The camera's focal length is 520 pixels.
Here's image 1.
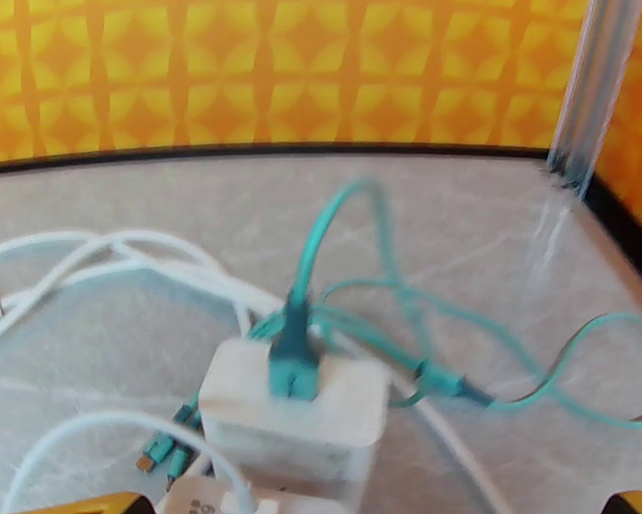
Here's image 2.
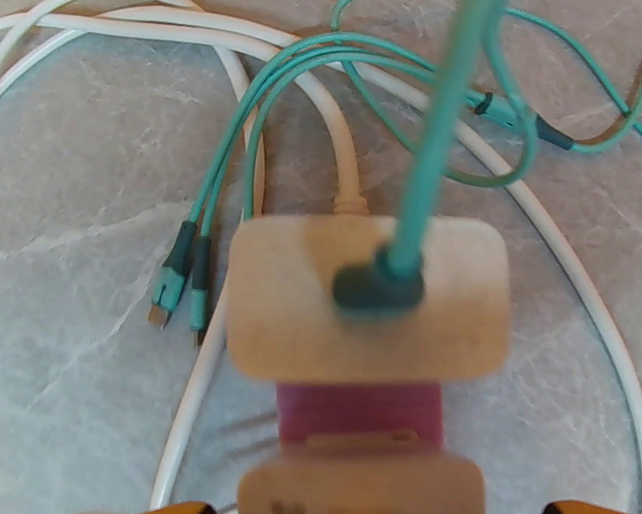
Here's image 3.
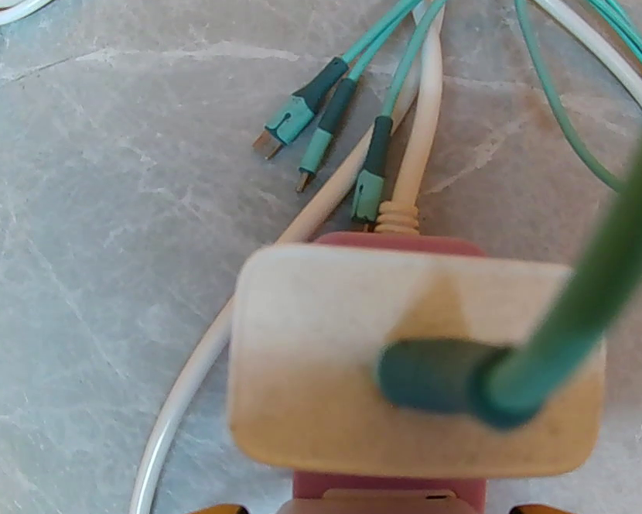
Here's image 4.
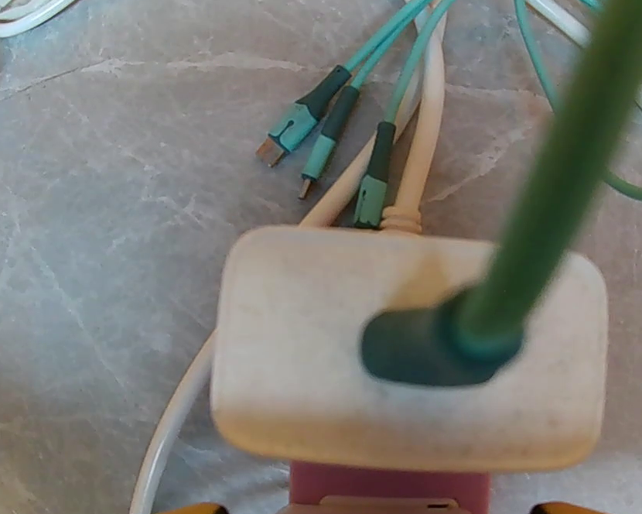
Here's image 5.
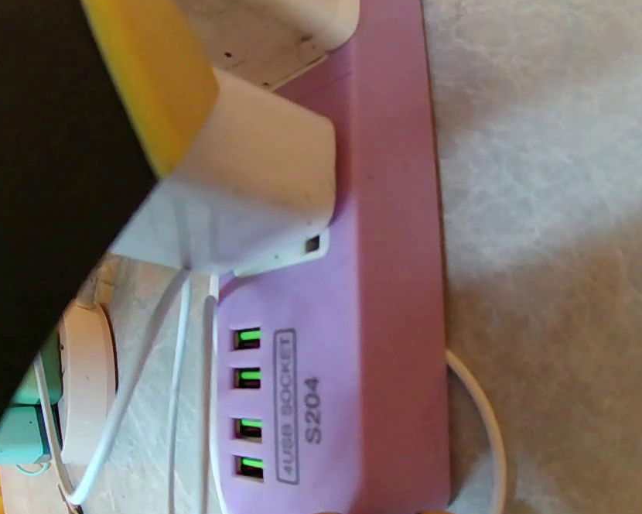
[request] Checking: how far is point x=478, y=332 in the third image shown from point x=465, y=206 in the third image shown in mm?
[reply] The vector from point x=478, y=332 in the third image shown to point x=465, y=206 in the third image shown has a length of 97 mm.
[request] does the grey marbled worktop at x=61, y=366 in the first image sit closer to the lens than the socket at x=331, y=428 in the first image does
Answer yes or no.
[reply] No
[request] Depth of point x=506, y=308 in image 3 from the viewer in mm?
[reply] Seen from the camera, point x=506, y=308 in image 3 lies at a depth of 68 mm.
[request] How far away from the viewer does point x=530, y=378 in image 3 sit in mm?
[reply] From the lens, point x=530, y=378 in image 3 is about 60 mm away.
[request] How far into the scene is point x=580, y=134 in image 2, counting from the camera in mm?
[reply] The camera depth at point x=580, y=134 in image 2 is 191 mm.
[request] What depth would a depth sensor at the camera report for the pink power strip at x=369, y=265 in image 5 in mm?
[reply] The pink power strip at x=369, y=265 in image 5 is at a depth of 104 mm.
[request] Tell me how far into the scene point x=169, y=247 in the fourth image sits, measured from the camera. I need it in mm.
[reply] In camera coordinates, point x=169, y=247 in the fourth image has a depth of 162 mm.
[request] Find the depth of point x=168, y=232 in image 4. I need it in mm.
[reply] Point x=168, y=232 in image 4 appears at a camera distance of 162 mm.
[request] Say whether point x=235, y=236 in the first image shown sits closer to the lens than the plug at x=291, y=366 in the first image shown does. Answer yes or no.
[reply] No
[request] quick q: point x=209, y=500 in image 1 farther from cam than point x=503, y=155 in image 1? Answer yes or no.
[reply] No
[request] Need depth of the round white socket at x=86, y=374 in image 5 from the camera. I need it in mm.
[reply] The range from the camera to the round white socket at x=86, y=374 in image 5 is 244 mm.
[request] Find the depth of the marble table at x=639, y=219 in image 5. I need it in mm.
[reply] The marble table at x=639, y=219 in image 5 appears at a camera distance of 90 mm.
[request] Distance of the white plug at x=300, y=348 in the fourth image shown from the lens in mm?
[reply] The white plug at x=300, y=348 in the fourth image shown has a depth from the camera of 66 mm.
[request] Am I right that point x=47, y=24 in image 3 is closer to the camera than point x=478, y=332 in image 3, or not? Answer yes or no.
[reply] No
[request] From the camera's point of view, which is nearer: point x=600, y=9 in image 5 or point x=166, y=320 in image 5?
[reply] Comparing point x=600, y=9 in image 5 and point x=166, y=320 in image 5, the smaller distance from the camera belongs to point x=600, y=9 in image 5.
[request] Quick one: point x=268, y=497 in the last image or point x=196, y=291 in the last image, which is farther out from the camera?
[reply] Of point x=196, y=291 in the last image and point x=268, y=497 in the last image, the one sitting further away is point x=196, y=291 in the last image.
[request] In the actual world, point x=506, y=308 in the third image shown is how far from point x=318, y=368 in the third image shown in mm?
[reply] A straight line from point x=506, y=308 in the third image shown to point x=318, y=368 in the third image shown would be 27 mm long.
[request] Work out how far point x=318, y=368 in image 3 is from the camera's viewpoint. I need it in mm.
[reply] The estimated depth of point x=318, y=368 in image 3 from the camera is 68 mm.
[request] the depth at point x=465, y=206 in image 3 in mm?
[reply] The range from the camera to point x=465, y=206 in image 3 is 157 mm.
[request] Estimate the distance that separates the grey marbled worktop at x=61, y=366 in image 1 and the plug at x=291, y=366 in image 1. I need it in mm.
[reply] Measured point to point, the grey marbled worktop at x=61, y=366 in image 1 and the plug at x=291, y=366 in image 1 are 181 mm apart.
